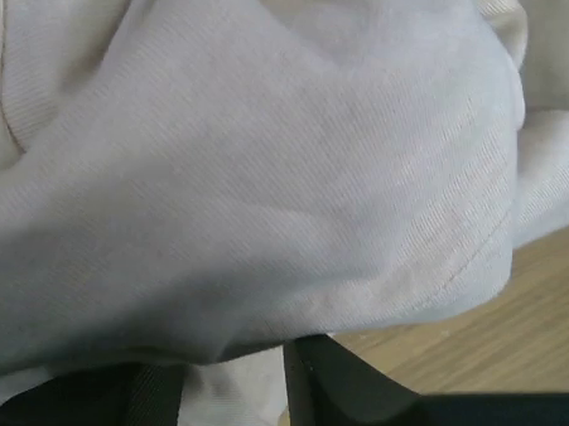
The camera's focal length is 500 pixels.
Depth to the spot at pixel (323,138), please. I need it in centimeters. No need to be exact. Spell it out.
Nine centimetres.

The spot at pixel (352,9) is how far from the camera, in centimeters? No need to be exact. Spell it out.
Nine centimetres.

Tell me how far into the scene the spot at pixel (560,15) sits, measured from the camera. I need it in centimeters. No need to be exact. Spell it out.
Thirteen centimetres.

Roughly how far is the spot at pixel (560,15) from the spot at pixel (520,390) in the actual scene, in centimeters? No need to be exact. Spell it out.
Twenty-one centimetres.

